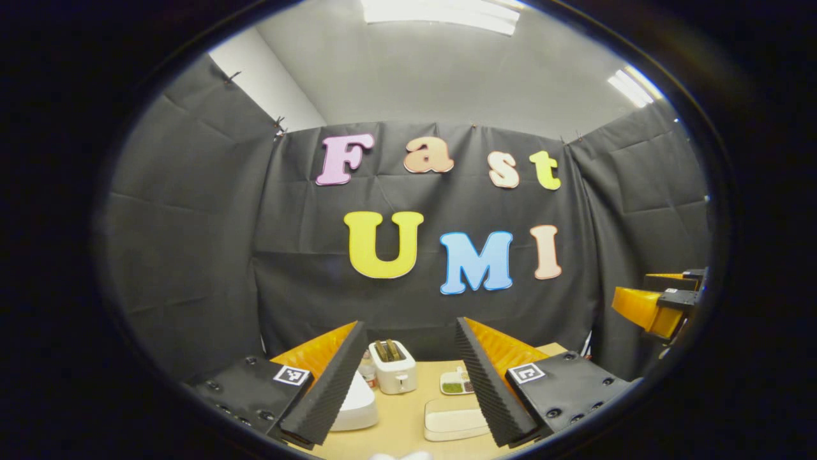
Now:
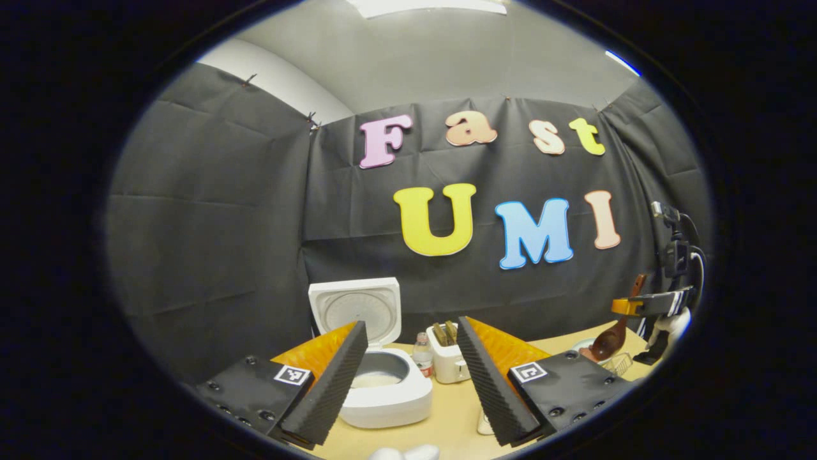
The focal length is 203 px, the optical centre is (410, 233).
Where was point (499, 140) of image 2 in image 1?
[455, 171]
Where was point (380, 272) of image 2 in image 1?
[327, 289]
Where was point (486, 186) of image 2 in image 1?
[434, 216]
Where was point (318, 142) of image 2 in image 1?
[280, 150]
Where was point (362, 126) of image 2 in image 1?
[325, 140]
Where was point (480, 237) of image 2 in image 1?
[424, 263]
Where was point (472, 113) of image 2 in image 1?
[434, 139]
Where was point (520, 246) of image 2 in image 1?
[461, 274]
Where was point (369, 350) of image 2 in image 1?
hidden
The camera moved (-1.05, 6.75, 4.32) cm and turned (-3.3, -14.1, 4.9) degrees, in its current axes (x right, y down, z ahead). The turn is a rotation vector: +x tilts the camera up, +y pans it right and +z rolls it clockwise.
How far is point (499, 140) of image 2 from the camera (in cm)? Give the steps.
Same point in image 1: (455, 171)
Lens distortion: too large to triangulate
Depth ≈ 81.8 cm
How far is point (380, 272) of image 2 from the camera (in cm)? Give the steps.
Same point in image 1: (327, 289)
Lens distortion: too large to triangulate
Depth ≈ 90.9 cm
